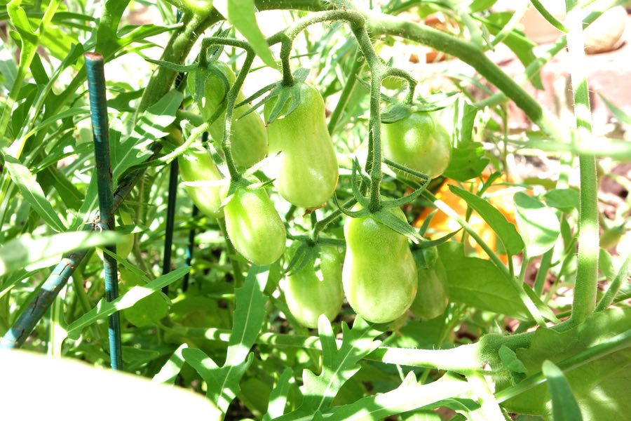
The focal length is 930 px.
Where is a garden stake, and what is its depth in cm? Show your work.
Location: (104, 190)
Endpoints: (93, 52), (118, 367)
Size in pixels = √((118 − 93)² + (367 − 52)²) = 316 px
Actual size ≈ 16.0 cm
Depth = focal length × actual size / size in pixels = 930 × 16.0 / 316 = 47.1 cm
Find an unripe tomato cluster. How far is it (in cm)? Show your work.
Location: (309, 187)
Endpoints: (189, 86), (442, 311)
Size in pixels = √((442 − 189)² + (311 − 86)²) = 339 px
Actual size ≈ 18.0 cm
Depth = focal length × actual size / size in pixels = 930 × 18.0 / 339 = 49.4 cm
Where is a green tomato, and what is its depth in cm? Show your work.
Location: (303, 151)
Endpoints: (300, 83), (308, 206)
Size in pixels = √((308 − 300)² + (206 − 83)²) = 123 px
Actual size ≈ 6.3 cm
Depth = focal length × actual size / size in pixels = 930 × 6.3 / 123 = 47.6 cm
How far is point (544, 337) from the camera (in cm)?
48.6
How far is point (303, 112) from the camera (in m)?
0.469
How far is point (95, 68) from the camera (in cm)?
43.9
